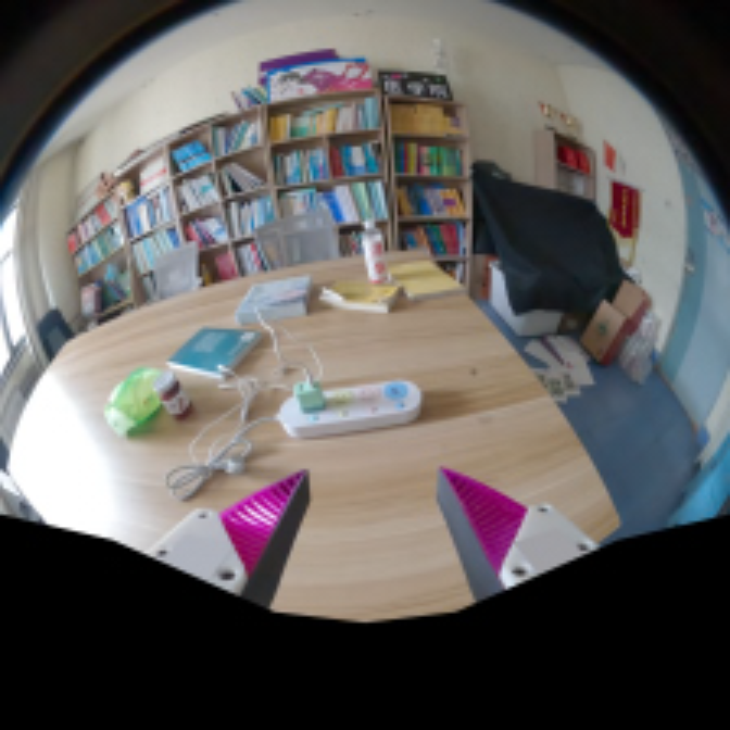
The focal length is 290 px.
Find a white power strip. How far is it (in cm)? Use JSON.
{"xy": [353, 408], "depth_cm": 44.2}
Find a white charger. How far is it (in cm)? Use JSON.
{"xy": [314, 386], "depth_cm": 42.4}
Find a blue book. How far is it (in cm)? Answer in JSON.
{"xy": [216, 350], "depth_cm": 64.1}
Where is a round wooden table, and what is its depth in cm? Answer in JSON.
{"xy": [490, 441], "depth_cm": 39.7}
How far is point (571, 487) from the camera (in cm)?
30.0
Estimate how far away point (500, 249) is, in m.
1.673
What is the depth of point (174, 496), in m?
0.344
